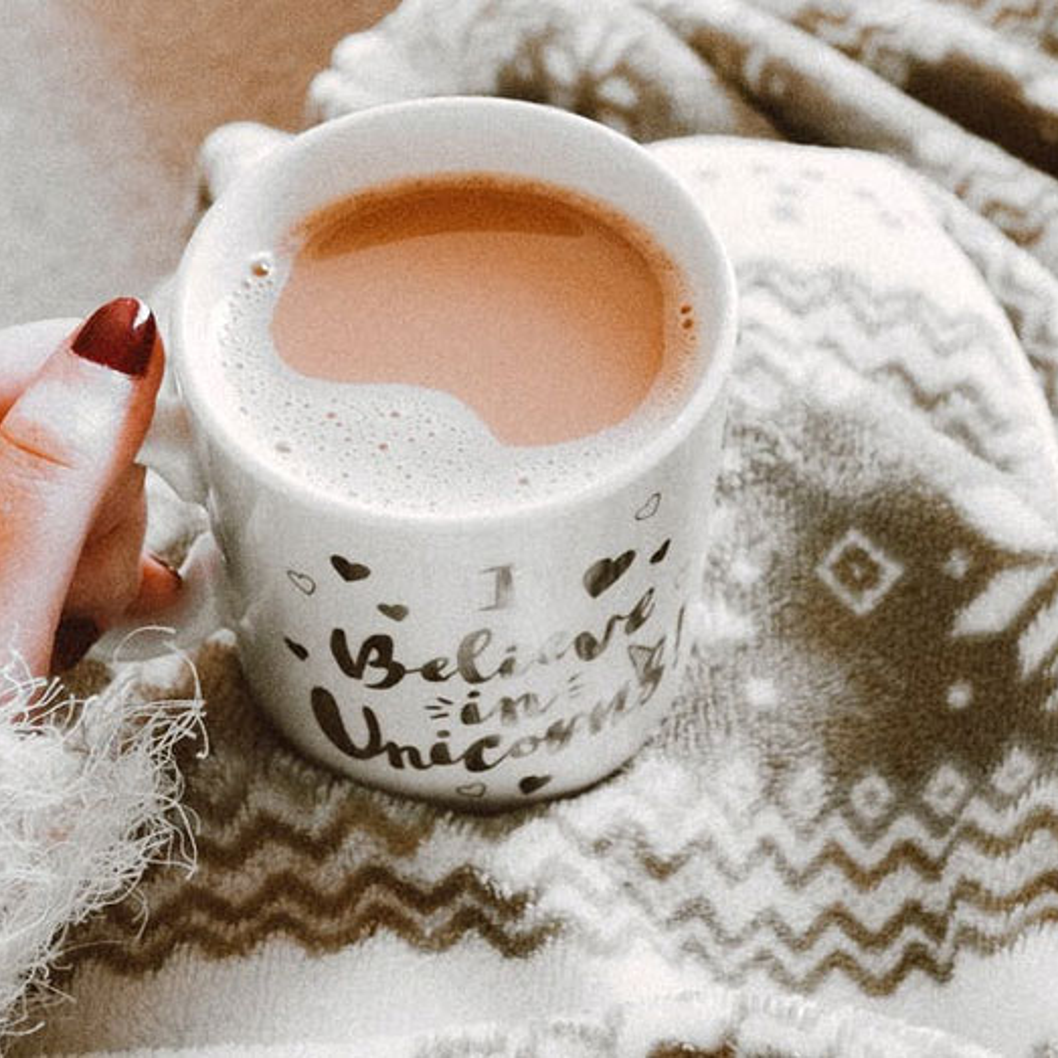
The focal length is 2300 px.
Prompt: From this photo, how wide is the white ceramic mug, in m? No need to be exact. Just the number.
Response: 0.07

